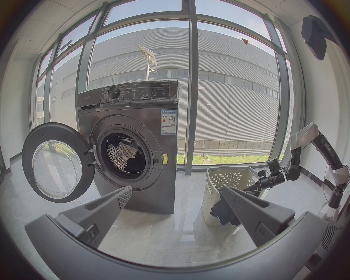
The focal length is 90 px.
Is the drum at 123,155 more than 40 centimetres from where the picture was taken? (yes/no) Yes
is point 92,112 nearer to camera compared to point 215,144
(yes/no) Yes
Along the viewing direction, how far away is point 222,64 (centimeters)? 83.3 centimetres
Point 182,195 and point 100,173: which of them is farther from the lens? Point 182,195
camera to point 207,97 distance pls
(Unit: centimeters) 96.6 centimetres
